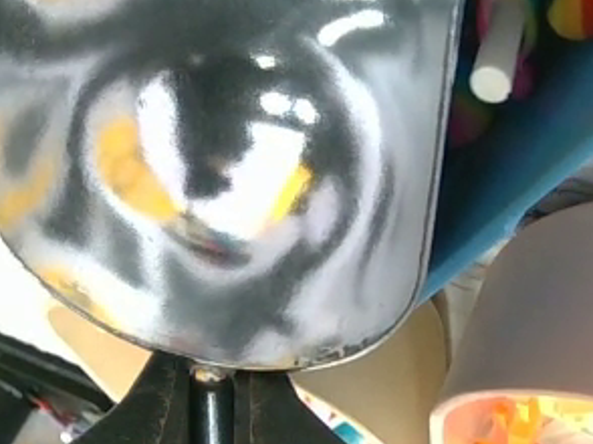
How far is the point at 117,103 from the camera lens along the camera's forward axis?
0.09 metres

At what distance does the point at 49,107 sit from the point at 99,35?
0.01 metres

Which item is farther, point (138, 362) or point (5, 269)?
point (5, 269)

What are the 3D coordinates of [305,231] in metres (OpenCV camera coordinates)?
(0.001, 0.001, 0.098)

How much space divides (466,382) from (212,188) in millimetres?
61

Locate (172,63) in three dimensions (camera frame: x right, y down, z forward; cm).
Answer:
(-1.4, -1.8, 8.8)

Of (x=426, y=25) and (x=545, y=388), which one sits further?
(x=545, y=388)

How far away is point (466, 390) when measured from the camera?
0.427 feet

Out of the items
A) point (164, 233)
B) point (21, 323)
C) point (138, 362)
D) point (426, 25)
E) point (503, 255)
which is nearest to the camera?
point (426, 25)

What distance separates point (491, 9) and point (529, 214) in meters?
0.07

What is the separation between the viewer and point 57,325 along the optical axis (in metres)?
0.21

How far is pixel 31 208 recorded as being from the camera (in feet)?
0.33

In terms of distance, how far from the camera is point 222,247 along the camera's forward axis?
10.1 cm

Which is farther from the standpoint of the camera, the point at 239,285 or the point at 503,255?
the point at 503,255

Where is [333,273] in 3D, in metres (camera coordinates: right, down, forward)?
(0.005, 0.007, 0.101)

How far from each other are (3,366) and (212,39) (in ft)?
1.56

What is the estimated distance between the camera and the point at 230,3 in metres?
0.08

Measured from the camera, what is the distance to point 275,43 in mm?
85

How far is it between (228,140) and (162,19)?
0.02 meters

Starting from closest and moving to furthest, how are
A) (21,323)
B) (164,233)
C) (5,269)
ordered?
1. (164,233)
2. (5,269)
3. (21,323)

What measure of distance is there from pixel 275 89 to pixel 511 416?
0.15 m

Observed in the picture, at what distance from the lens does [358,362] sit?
0.17 metres

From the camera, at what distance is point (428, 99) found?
8.6 cm
